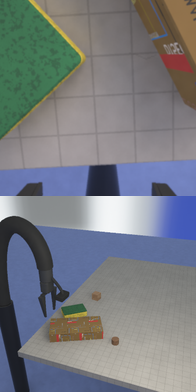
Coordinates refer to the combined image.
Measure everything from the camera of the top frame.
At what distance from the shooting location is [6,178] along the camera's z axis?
2.995 feet

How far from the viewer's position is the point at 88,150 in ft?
0.452

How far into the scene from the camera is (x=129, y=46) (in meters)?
0.120

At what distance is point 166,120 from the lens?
13.1 centimetres

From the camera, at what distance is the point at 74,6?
0.115m

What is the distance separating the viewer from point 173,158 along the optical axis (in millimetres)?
138

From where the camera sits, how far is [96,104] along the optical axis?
5.11 inches

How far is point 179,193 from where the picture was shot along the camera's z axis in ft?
2.983
